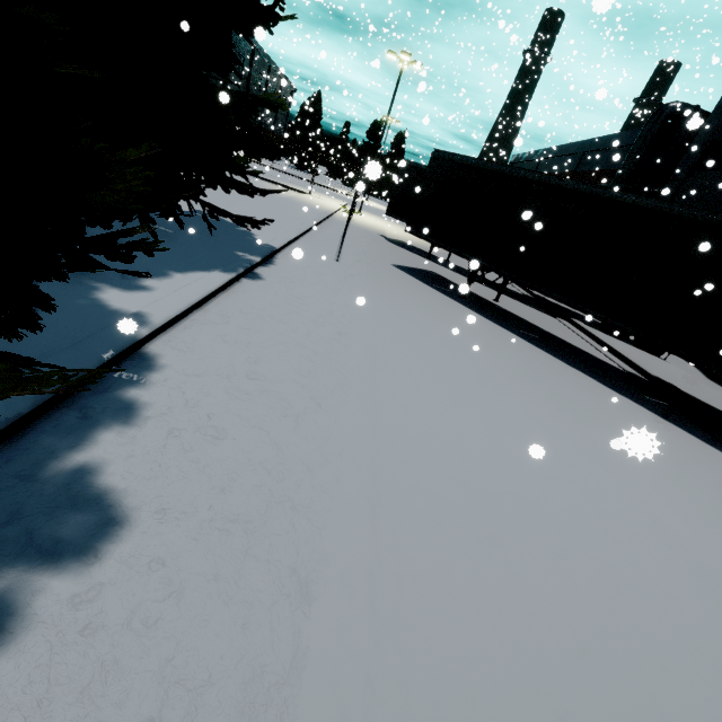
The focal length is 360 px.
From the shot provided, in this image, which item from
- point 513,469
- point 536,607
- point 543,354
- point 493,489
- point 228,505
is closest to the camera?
point 228,505

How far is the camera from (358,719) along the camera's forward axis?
77.8 inches

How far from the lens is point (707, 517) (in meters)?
5.04

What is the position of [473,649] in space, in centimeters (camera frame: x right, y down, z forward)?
(77, 199, 249)

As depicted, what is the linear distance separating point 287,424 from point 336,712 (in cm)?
228

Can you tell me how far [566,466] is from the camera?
502cm

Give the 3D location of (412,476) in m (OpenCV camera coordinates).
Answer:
(0.54, 1.23, 3.83)

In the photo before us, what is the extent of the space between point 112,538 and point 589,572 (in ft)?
13.2

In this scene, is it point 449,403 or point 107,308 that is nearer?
point 107,308

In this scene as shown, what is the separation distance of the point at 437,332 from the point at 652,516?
16.8 feet

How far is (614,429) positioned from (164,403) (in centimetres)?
745

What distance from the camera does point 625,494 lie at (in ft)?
16.0

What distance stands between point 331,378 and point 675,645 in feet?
13.7

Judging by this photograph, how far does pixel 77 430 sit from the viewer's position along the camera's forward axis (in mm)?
2887

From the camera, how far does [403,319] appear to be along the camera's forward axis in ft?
28.0

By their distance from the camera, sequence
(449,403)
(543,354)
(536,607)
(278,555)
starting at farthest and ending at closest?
(543,354), (449,403), (536,607), (278,555)

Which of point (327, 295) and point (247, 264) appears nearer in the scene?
point (247, 264)

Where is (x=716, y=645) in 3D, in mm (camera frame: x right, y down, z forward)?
(3110, 2489, 3154)

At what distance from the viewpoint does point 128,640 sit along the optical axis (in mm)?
1875

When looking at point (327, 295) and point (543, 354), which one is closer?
point (327, 295)

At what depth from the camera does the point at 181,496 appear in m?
2.67

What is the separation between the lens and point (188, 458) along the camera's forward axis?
299 cm

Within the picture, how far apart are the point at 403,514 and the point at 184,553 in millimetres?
1846
